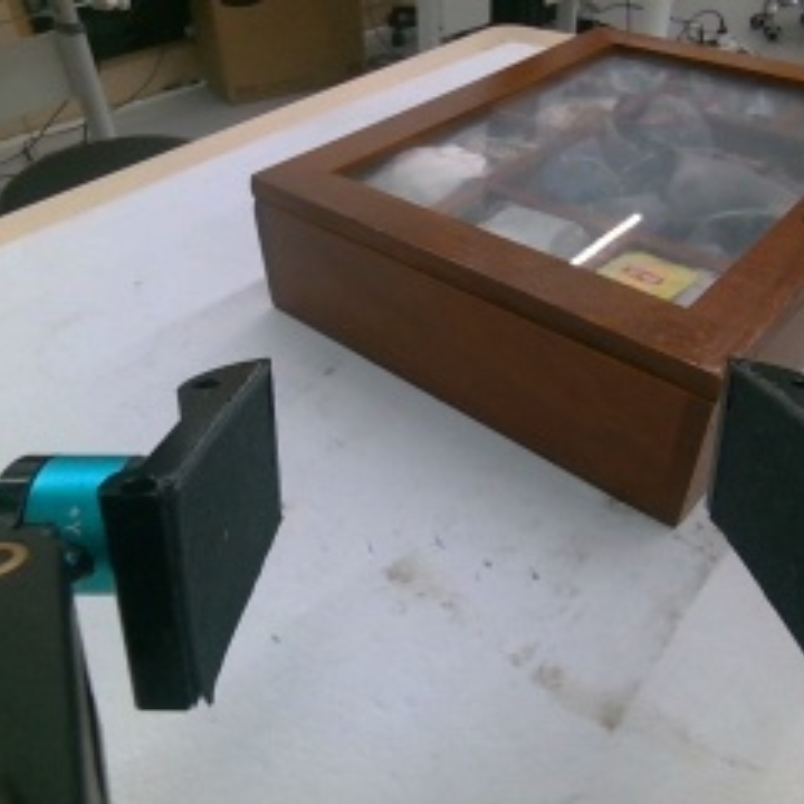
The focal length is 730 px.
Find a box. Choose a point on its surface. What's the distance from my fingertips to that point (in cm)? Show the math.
Where the fingertips would meet: pixel (498, 442), depth ~ 11.2 cm
Box: pixel (283, 45), depth ~ 244.4 cm
Forward = object depth - fingertip depth = 244.4 - 11.2 = 233.2 cm
Right of the fingertips ~ -50.5 cm
Down from the fingertips ~ -120.4 cm
Straight-line distance = sqrt(forward**2 + right**2 + down**2) = sqrt(233.2**2 + (-50.5)**2 + (-120.4)**2) = 267.3 cm
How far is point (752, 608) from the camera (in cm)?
19.9
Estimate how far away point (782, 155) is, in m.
0.303
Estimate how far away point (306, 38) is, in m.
2.468
